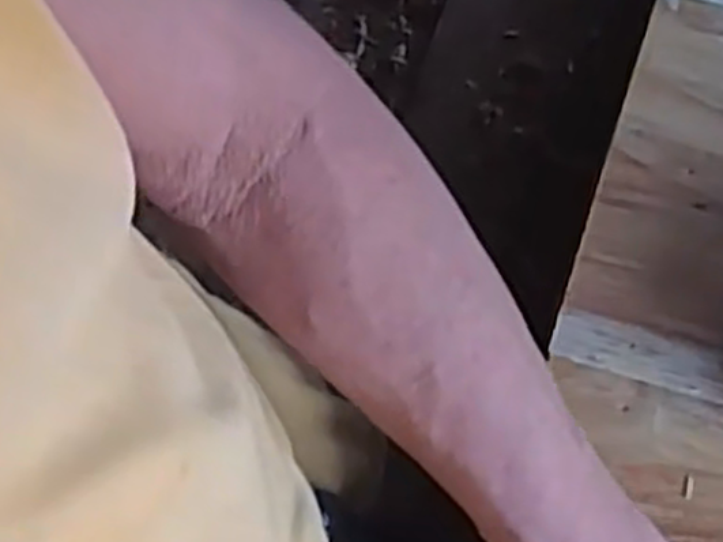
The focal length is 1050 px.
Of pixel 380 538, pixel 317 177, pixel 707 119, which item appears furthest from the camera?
pixel 380 538

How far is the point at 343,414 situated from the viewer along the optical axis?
566 millimetres

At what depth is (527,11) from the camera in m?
1.553

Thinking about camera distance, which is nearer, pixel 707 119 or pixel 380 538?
pixel 707 119

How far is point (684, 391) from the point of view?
1.587ft

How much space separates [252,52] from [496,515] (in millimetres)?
189

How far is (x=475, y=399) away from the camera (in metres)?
0.383

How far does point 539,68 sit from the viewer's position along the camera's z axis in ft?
4.990

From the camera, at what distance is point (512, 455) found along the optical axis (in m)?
0.387

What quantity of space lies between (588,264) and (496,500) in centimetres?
16.3

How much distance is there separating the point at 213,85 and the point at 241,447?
0.352ft

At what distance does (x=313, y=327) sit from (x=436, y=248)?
52 millimetres

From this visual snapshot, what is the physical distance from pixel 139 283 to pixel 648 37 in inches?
13.59

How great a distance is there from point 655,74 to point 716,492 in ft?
0.725

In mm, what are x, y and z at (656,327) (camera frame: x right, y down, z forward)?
(144, 27, 497)

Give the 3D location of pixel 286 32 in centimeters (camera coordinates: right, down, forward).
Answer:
(-2.3, -7.7, 35.5)

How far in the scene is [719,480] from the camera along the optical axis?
46.7 centimetres

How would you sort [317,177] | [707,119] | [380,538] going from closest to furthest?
[317,177] → [707,119] → [380,538]

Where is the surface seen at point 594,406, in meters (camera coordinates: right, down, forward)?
(0.111, 0.065, 0.487)

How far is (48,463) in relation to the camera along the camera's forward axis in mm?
235

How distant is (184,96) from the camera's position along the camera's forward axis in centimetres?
30.6
